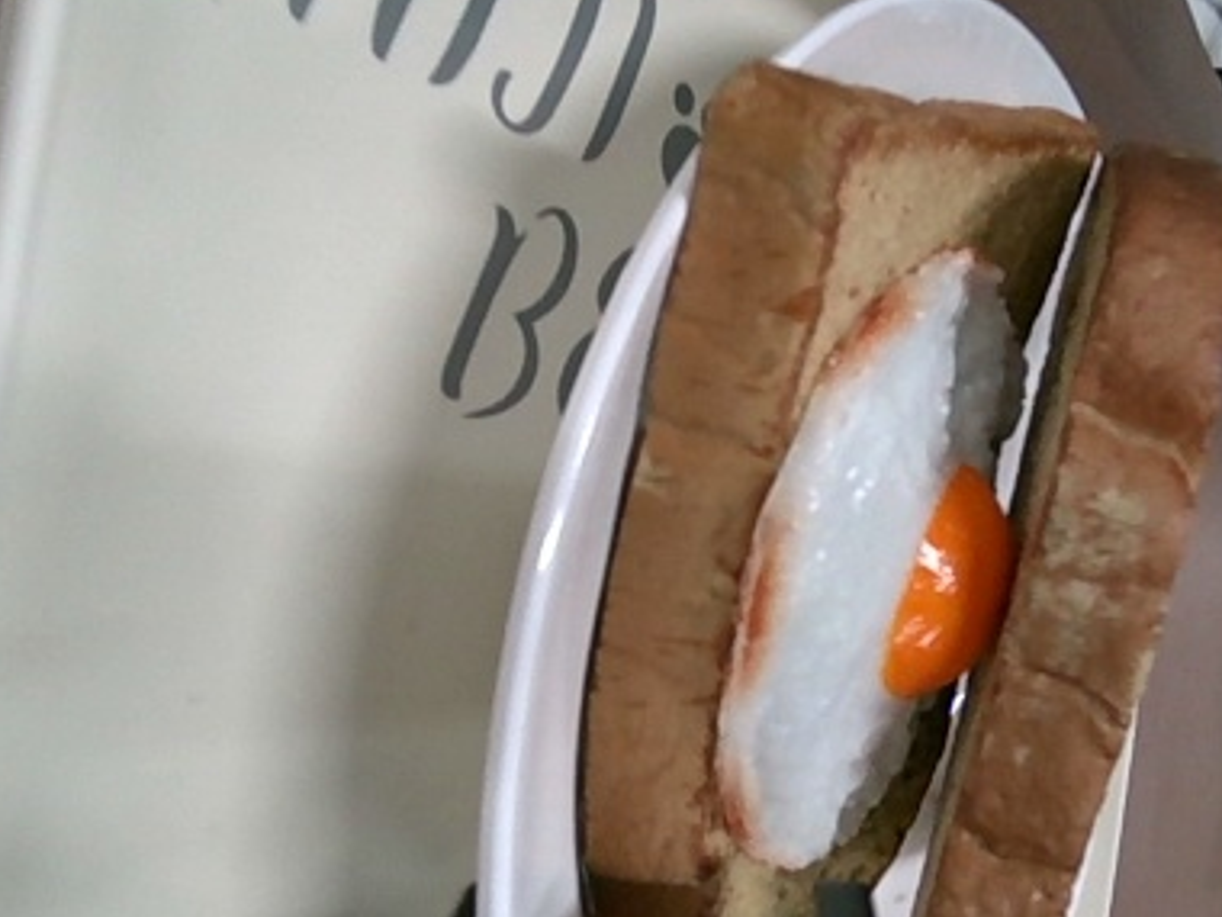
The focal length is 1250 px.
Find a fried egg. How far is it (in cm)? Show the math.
Location: (882, 548)
Endpoints: (805, 862), (958, 250)
Size in the image = sqrt((958 - 805)^2 + (862 - 250)^2) = 631 px
True size ≈ 8.8 cm
Distance from the camera = focal length * true size / size in the image = 1250 * 8.8 / 631 = 17.4 cm
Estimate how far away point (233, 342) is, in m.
0.130
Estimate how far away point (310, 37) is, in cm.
13.3
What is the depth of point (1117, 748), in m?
0.163
